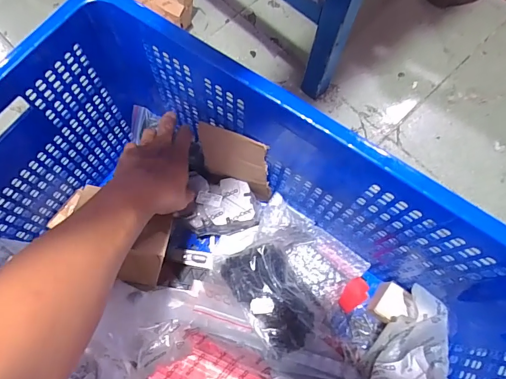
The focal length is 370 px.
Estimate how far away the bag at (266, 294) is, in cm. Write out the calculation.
Edge pixels: (246, 249), (296, 350)
True size ≈ 15.8 cm
Apparent size = √((296 - 246)² + (350 - 249)²) = 113 px
Depth = focal length · true size / apparent size = 370 · 15.8 / 113 = 51.7 cm
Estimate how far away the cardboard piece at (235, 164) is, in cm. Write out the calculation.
Edge pixels: (199, 122), (267, 200)
True size ≈ 15.0 cm
Apparent size = √((267 - 199)² + (200 - 122)²) = 103 px
Depth = focal length · true size / apparent size = 370 · 15.0 / 103 = 53.9 cm
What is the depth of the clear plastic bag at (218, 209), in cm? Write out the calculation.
Edge pixels: (176, 214), (259, 213)
True size ≈ 13.1 cm
Apparent size = √((259 - 176)² + (214 - 213)²) = 83 px
Depth = focal length · true size / apparent size = 370 · 13.1 / 83 = 58.4 cm
